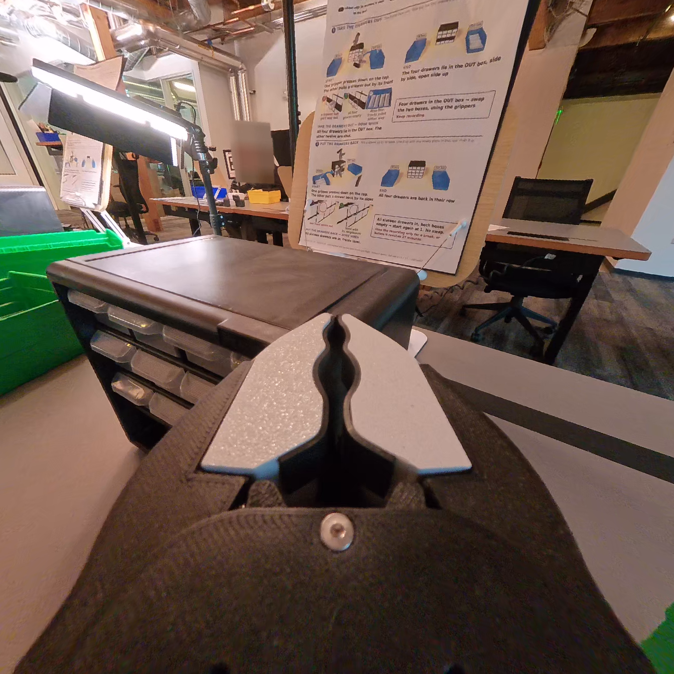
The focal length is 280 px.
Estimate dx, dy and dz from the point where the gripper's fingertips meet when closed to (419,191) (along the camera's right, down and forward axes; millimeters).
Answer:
(117, -197, 255)

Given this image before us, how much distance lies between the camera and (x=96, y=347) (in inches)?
9.83

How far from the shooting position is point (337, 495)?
7.58 inches

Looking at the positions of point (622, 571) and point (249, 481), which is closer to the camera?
point (249, 481)

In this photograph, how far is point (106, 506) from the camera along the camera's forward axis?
10.63 inches

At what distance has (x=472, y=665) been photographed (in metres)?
0.04

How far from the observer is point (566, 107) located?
4911 mm

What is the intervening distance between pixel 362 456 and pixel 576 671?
0.144ft

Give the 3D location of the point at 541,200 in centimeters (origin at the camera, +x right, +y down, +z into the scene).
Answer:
(138.6, -92.2, 191.7)

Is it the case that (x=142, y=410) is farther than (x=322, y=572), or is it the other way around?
(x=142, y=410)

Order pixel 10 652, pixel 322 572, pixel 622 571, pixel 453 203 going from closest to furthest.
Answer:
1. pixel 322 572
2. pixel 10 652
3. pixel 622 571
4. pixel 453 203

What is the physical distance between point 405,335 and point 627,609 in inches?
10.71

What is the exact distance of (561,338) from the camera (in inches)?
65.97

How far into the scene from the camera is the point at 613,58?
4.62 metres

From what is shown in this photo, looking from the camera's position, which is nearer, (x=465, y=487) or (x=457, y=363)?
(x=465, y=487)

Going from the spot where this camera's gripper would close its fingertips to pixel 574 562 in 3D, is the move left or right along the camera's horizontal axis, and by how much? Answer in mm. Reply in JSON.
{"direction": "right", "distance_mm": 42}

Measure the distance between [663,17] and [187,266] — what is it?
26.004ft

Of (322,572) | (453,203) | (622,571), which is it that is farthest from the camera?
(453,203)

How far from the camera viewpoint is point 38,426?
348 millimetres

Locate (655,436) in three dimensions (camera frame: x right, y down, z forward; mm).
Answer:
(418, 131, 371)

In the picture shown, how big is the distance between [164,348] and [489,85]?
1.490 ft

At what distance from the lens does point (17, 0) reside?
370.5 centimetres

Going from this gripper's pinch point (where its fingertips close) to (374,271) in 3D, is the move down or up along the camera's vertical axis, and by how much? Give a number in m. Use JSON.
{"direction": "up", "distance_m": 0.043}

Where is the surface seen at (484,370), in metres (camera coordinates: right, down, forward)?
(0.252, 0.058, 0.482)

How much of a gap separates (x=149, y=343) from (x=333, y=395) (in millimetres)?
167

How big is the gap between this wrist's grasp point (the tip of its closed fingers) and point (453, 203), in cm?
33.1

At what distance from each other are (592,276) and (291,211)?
66.52 inches
